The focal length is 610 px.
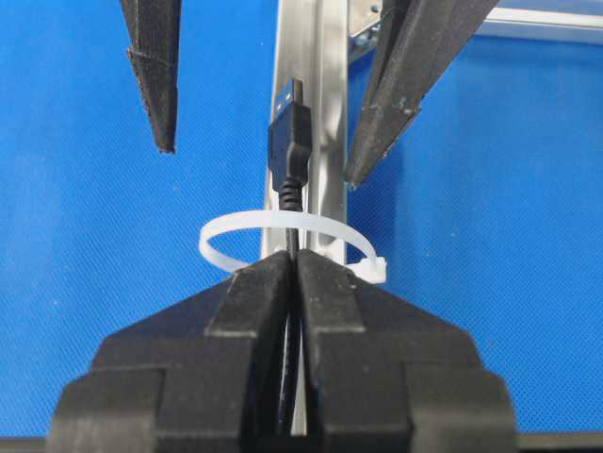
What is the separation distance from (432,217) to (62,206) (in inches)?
5.56

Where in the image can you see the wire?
(292, 242)

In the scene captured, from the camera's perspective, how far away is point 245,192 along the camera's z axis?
9.33 inches

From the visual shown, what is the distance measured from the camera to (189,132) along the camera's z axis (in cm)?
25.0

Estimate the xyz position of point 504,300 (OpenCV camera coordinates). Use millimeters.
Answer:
(74, 23, 218)

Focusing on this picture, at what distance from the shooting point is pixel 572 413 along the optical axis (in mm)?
201

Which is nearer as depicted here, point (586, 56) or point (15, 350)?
point (15, 350)

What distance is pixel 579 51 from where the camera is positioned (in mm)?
272

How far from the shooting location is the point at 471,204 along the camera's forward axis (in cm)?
23.6

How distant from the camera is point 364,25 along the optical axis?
0.803ft

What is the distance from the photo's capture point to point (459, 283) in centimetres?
22.1

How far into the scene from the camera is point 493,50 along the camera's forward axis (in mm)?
272

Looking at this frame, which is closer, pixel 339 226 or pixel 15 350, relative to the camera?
pixel 339 226

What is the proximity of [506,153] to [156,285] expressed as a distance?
14.7cm

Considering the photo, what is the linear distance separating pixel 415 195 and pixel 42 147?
0.150m

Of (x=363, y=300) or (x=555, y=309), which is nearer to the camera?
(x=363, y=300)

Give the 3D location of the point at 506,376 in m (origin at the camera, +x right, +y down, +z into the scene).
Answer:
(0.070, 0.047, 0.206)

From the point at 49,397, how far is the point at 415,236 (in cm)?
13.9
